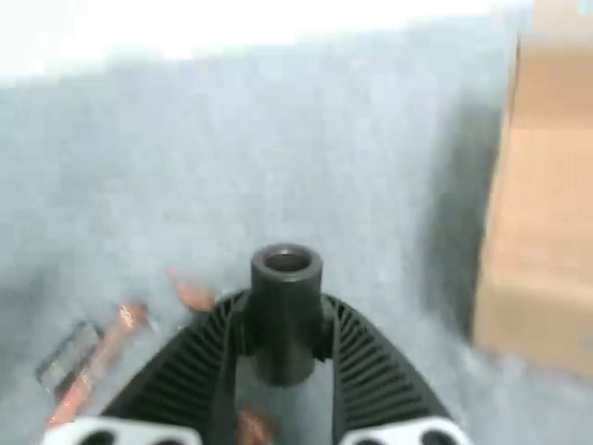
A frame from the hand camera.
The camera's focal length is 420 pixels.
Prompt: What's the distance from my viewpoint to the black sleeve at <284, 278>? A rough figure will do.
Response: About 10 cm

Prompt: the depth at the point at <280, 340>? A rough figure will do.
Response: About 11 cm

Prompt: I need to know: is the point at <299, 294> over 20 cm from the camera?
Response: No

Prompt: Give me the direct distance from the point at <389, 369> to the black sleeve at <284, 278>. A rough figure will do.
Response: About 3 cm

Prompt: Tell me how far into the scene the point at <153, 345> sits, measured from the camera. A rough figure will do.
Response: About 22 cm

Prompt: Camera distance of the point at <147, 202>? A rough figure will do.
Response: About 29 cm

